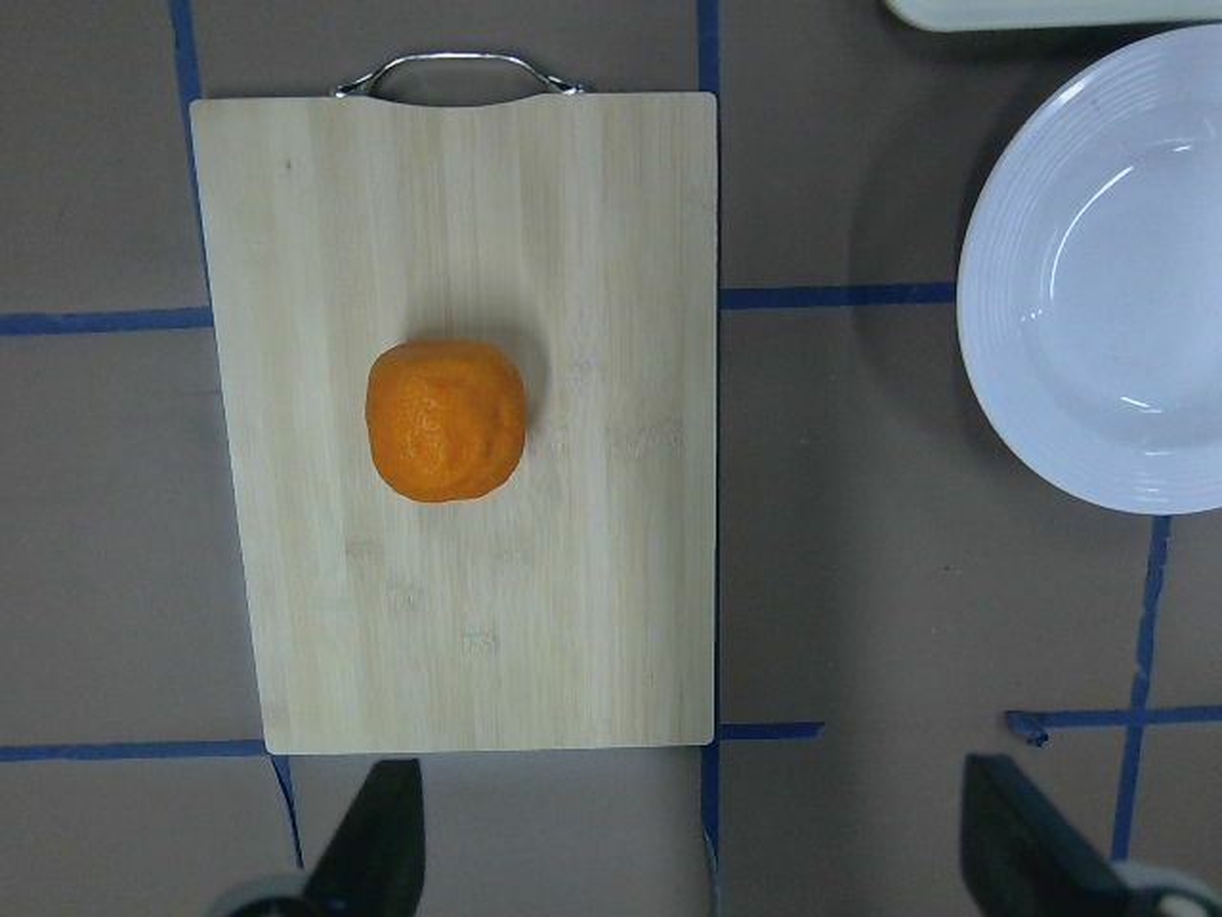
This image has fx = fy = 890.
Were the orange at [443, 400] and the wooden cutting board at [531, 616] placed side by side, the wider one would be the wooden cutting board.
The answer for where the orange at [443, 400] is vertically in the image relative to the wooden cutting board at [531, 616] is up.
